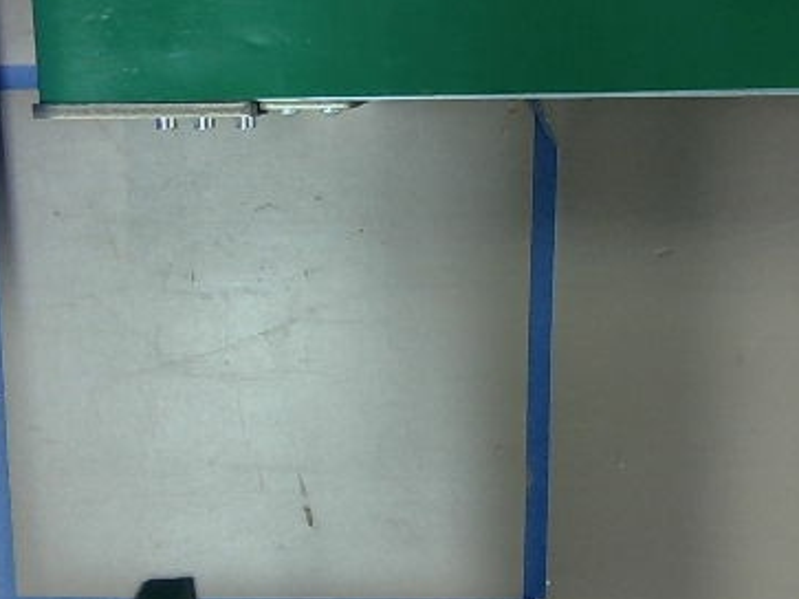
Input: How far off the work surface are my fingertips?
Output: 11 inches
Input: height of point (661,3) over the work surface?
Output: 3 inches
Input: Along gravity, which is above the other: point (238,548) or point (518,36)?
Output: Point (518,36)
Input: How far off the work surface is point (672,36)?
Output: 3 inches
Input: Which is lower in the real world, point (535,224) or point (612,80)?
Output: Point (535,224)
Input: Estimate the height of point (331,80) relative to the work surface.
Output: 3 inches
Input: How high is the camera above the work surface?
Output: 17 inches
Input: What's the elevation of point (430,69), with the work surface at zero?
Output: 3 inches
